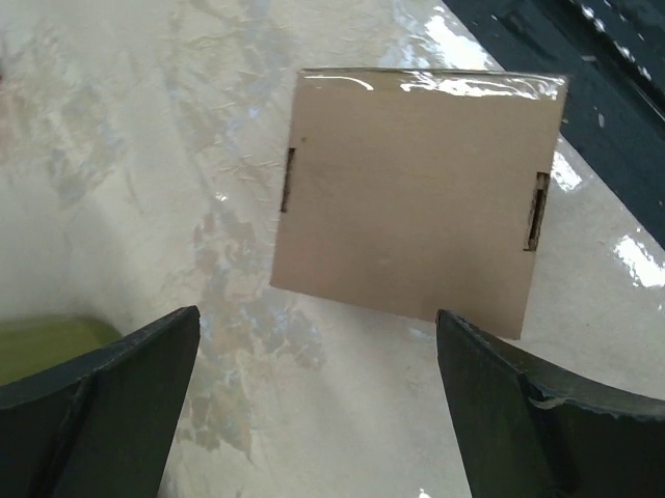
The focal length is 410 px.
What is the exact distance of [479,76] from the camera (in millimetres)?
155

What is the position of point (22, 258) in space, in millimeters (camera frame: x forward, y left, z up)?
(341, 270, -6)

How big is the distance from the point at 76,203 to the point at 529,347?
0.337 meters

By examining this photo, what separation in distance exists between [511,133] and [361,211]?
0.216ft

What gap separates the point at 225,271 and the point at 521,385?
8.71 inches

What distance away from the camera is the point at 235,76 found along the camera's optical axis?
0.263 meters

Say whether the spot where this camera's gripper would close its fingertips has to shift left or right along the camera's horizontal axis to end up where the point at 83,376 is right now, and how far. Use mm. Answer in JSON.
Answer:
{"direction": "left", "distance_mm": 46}

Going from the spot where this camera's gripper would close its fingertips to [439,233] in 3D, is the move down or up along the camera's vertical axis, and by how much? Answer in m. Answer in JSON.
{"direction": "up", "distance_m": 0.032}

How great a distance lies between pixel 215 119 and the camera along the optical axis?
270 mm

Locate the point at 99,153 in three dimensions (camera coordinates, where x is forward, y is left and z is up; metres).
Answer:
(0.306, 0.183, 0.076)

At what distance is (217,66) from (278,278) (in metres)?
0.165

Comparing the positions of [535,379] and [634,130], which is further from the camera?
[634,130]

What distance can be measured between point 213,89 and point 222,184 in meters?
0.064

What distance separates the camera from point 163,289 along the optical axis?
29.1cm

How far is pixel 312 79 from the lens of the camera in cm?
17.8

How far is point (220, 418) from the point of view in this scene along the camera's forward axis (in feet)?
0.917

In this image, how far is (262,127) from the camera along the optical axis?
0.258m

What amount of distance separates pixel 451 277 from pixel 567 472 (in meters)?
0.100

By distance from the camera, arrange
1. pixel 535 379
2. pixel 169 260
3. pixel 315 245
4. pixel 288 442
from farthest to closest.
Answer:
pixel 169 260 → pixel 288 442 → pixel 315 245 → pixel 535 379

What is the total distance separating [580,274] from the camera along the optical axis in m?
0.202

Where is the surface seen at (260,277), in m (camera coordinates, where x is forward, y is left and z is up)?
(0.264, 0.051, -0.016)

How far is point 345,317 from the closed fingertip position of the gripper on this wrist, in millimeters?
99

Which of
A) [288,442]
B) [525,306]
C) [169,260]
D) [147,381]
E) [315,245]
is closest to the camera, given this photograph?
[147,381]

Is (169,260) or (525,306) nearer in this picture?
(525,306)

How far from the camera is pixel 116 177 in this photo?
0.987ft

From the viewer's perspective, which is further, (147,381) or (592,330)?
(592,330)

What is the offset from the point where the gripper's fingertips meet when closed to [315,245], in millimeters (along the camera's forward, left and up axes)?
(34, 2, 27)
